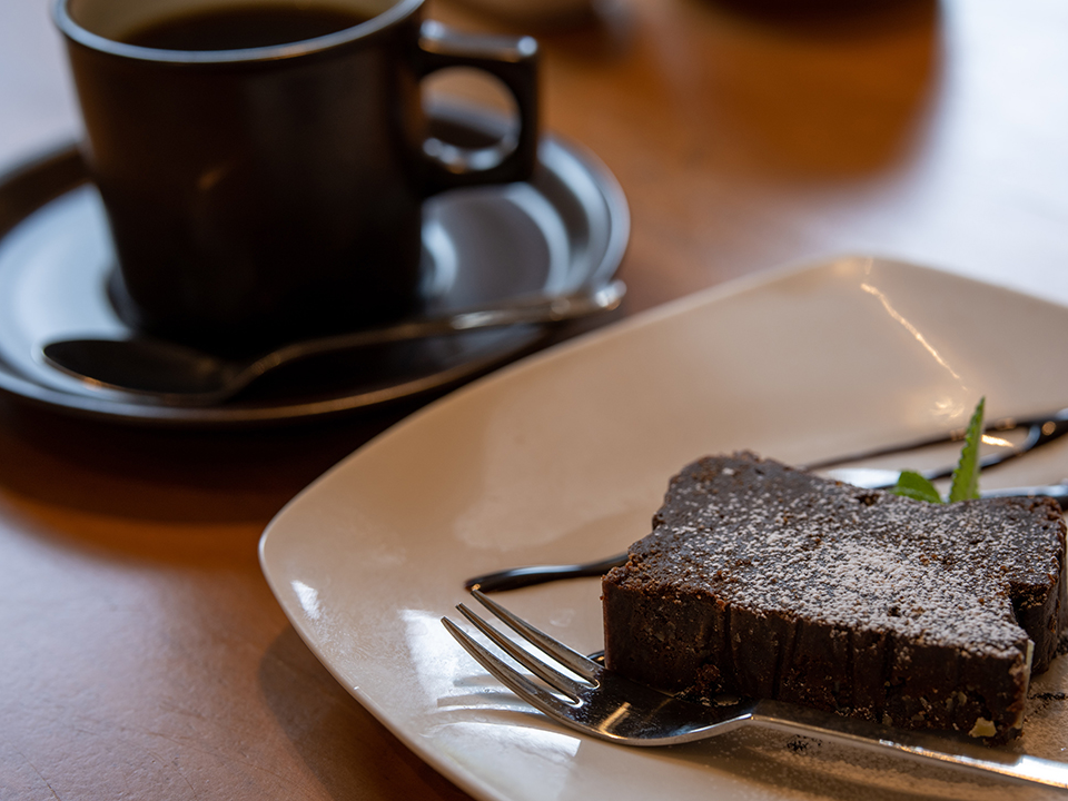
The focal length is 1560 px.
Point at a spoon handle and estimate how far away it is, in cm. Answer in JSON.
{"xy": [452, 324], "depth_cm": 34.4}
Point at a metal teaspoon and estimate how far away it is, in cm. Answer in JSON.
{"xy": [235, 375], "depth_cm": 33.1}
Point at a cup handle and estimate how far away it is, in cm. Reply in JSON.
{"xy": [516, 81], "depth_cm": 35.0}
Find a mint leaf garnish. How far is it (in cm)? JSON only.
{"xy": [967, 461], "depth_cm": 29.3}
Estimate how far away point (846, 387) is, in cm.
32.9
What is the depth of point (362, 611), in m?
0.28
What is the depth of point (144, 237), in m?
0.34
